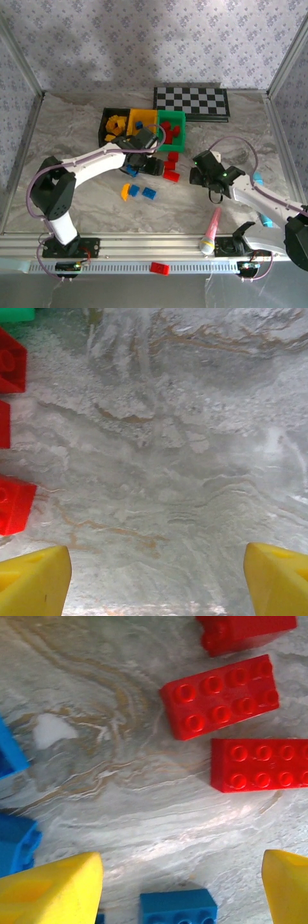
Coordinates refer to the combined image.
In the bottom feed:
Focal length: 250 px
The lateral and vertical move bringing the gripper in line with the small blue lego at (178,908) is 0.1 cm left and 7.2 cm down.
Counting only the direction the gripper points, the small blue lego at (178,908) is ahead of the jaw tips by 3.4 cm.
